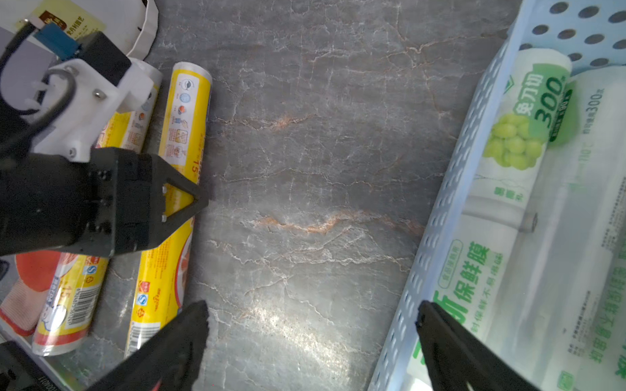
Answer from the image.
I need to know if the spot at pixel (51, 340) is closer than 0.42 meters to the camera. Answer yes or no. yes
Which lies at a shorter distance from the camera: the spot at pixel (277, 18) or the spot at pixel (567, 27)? the spot at pixel (567, 27)
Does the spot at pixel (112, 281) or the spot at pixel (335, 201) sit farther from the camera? the spot at pixel (112, 281)
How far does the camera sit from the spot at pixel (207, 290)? around 0.24 meters
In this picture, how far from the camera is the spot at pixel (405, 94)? around 0.22 meters
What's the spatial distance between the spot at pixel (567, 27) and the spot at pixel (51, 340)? around 0.50 meters
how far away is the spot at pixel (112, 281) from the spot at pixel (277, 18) around 0.35 meters
